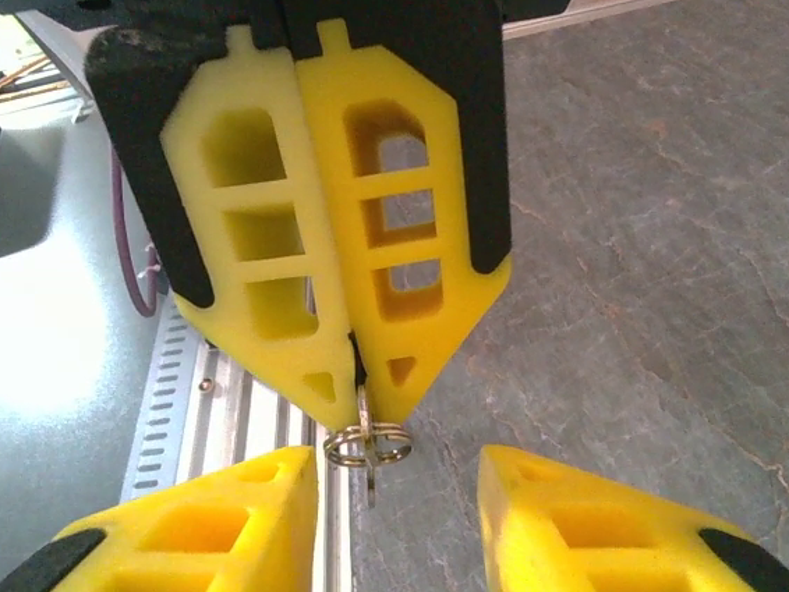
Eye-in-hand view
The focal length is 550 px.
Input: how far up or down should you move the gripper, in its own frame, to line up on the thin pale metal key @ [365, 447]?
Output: Up 7 mm.
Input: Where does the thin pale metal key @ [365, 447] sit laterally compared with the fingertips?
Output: Left 5 mm.
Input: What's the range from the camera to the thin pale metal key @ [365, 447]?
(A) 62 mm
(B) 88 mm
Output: B
